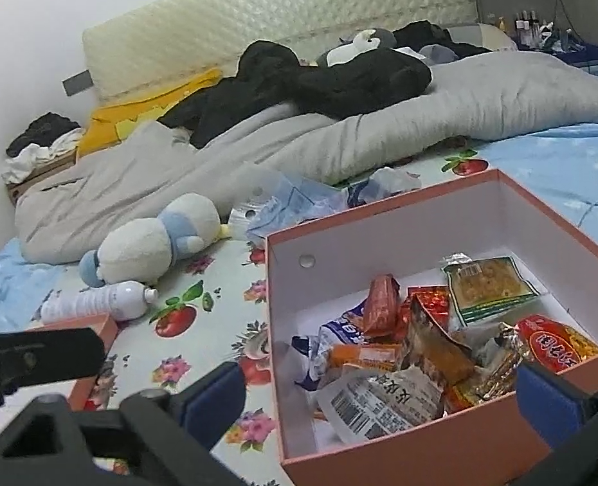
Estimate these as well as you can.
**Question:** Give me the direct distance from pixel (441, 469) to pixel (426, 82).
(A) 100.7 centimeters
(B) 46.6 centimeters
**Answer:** A

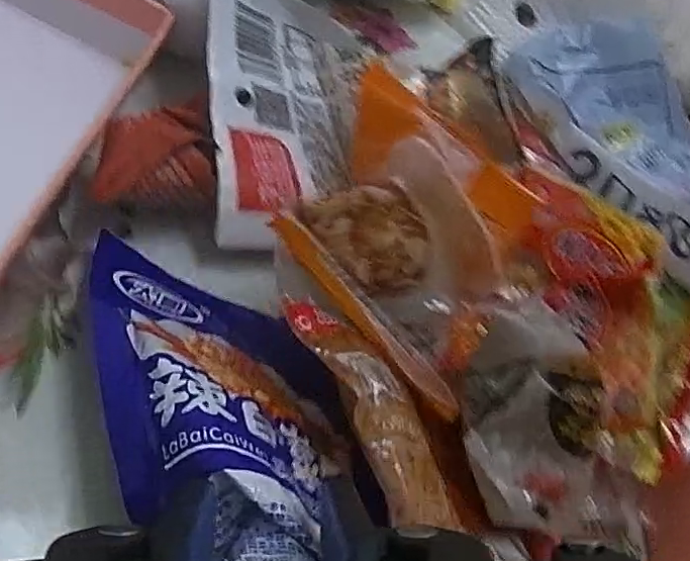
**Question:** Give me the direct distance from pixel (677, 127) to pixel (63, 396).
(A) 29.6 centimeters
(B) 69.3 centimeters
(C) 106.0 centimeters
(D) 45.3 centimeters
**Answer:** D

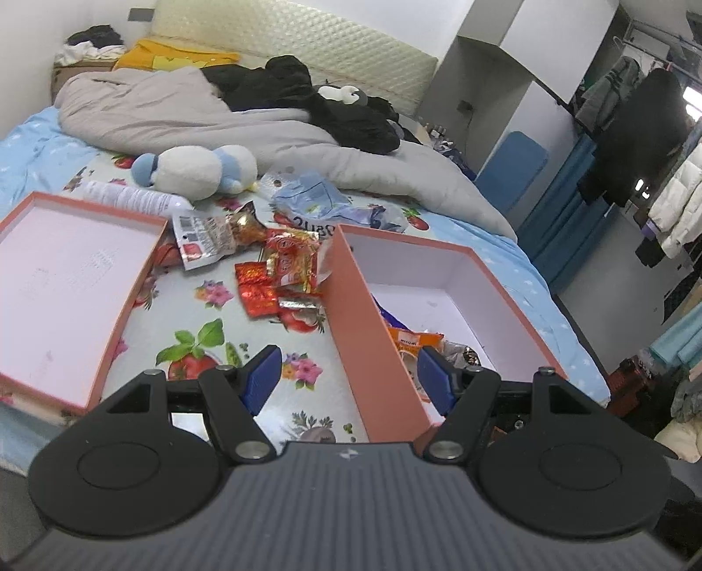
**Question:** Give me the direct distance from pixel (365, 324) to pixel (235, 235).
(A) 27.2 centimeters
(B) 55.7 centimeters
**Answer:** A

